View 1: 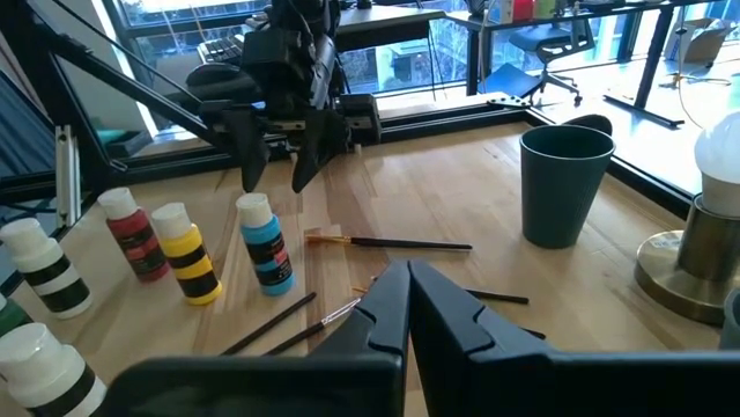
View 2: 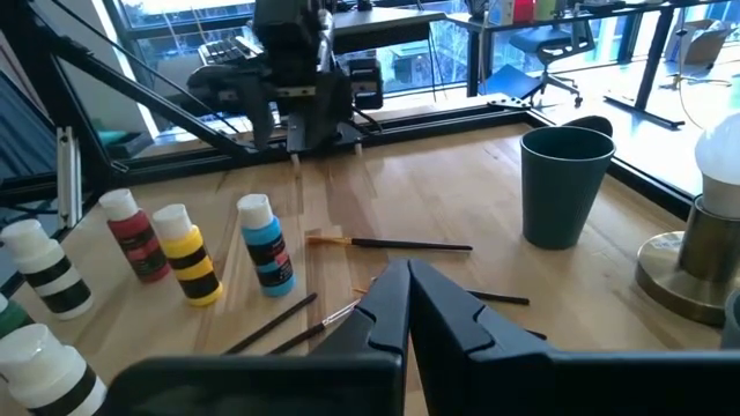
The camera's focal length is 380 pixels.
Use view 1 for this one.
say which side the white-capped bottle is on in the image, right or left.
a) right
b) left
b) left
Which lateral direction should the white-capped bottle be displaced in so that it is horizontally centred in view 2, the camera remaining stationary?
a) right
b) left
a) right
